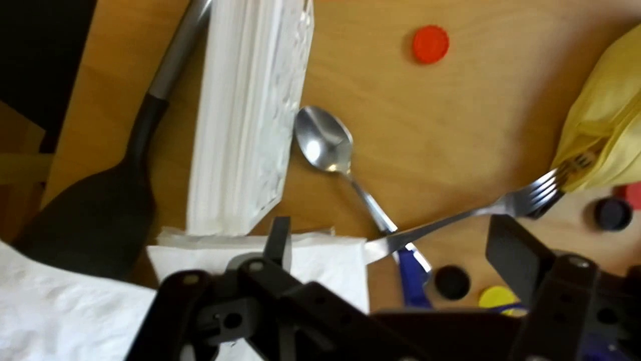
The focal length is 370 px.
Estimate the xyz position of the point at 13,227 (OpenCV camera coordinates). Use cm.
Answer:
(-89.9, 13.1, 106.9)

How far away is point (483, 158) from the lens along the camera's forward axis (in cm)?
33.5

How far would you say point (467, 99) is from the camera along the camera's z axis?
1.088ft

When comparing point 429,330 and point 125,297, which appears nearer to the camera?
point 429,330

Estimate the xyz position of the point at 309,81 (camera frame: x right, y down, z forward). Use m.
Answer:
(-0.012, -0.091, 0.333)

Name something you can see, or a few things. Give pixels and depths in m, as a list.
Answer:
- black disc [452,283]: 0.338 m
- spoon [323,138]: 0.322 m
- yellow disc [496,297]: 0.340 m
- dark spatula [110,215]: 0.311 m
- fork [450,220]: 0.336 m
- red disc [430,44]: 0.328 m

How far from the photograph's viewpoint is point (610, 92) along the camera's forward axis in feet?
1.000

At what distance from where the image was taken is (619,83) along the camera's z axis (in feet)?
0.994

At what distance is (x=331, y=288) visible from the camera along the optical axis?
269mm

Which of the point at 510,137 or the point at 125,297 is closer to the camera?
the point at 125,297

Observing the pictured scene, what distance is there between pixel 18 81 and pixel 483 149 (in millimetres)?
1228

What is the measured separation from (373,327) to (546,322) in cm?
3.9

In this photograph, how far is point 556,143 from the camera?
33.4 centimetres

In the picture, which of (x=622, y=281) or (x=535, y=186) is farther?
(x=535, y=186)

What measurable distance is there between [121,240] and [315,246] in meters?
0.175

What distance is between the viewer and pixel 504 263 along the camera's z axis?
0.146 m

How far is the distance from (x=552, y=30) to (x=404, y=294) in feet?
0.886

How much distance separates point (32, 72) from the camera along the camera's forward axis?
101.7 centimetres
